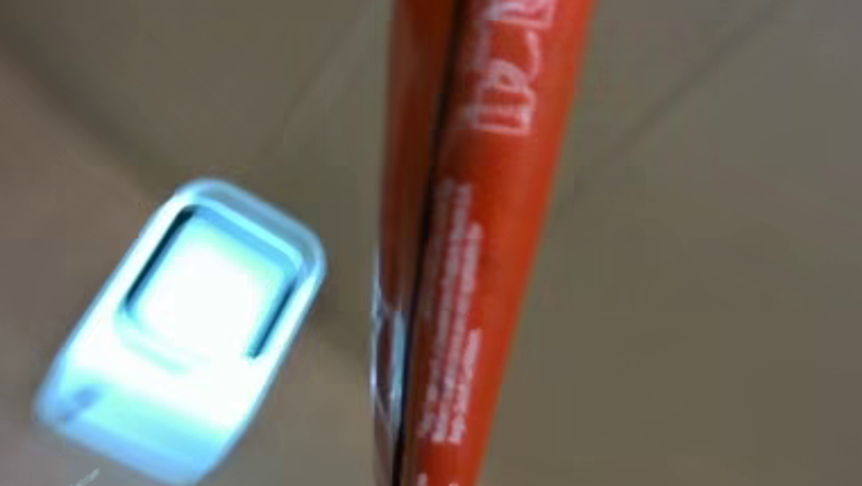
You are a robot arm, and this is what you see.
How wide must the gripper open to fit around the blue-lit scanner at pixel [168, 359] in cm? No need to be exact. Answer in JSON. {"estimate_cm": 9}
What's the span of the blue-lit scanner at pixel [168, 359] along its longest direction in cm? No need to be exact. Answer in JSON. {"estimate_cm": 15}
